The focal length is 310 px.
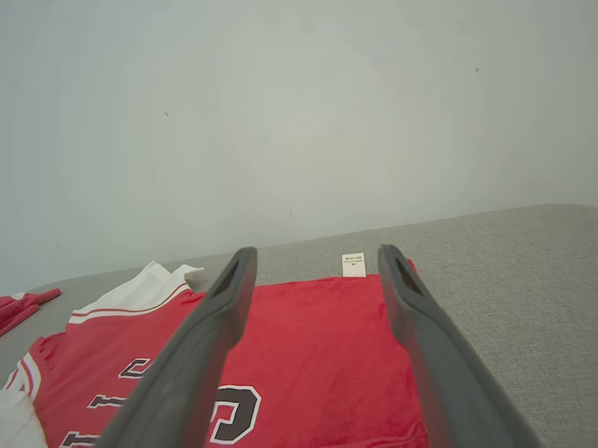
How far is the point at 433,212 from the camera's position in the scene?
0.591 meters

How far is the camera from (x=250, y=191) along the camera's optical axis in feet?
2.119

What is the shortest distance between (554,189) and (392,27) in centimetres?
41.7

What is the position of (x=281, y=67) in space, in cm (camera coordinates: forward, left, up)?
(55.8, 2.9, 27.2)

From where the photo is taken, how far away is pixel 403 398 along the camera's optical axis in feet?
0.645

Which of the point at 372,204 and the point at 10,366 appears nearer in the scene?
the point at 10,366

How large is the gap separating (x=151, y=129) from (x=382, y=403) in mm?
638

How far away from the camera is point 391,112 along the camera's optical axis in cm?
54.6

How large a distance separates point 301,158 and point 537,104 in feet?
1.395

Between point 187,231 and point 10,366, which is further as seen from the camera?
point 187,231

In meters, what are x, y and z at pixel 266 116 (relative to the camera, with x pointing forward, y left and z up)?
(0.589, 0.058, 0.198)

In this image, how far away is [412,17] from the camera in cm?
49.5

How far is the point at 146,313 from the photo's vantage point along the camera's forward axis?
37.7 cm

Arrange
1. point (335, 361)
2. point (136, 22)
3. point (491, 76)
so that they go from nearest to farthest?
point (335, 361)
point (491, 76)
point (136, 22)

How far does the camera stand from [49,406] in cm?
28.3

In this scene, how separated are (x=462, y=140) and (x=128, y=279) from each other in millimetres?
626

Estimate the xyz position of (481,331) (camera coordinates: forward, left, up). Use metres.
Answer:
(0.230, -0.149, -0.088)

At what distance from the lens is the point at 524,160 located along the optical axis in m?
0.528

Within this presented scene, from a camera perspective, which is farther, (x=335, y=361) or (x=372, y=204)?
(x=372, y=204)

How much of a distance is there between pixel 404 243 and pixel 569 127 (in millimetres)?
399

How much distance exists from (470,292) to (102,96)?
0.721 metres

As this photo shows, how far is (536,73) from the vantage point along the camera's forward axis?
0.482 metres

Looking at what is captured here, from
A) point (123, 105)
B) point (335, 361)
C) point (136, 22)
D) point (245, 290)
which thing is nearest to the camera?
point (245, 290)
